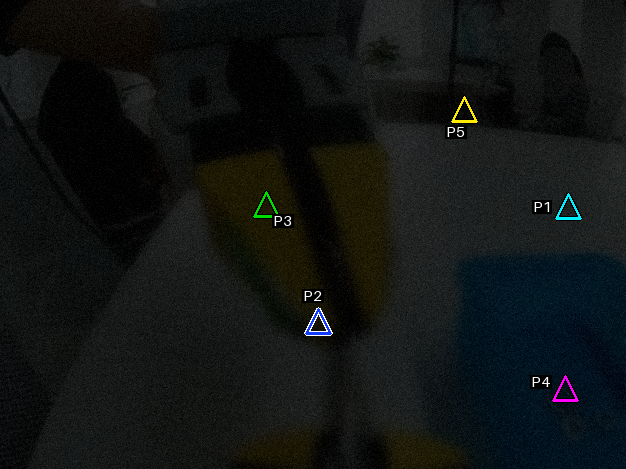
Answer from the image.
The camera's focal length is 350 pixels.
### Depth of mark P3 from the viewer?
77 mm

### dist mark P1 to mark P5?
2046 mm

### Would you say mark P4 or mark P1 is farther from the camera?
Mark P1

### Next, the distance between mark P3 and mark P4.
186 mm

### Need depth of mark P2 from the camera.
66 mm

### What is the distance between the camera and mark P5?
2104 mm

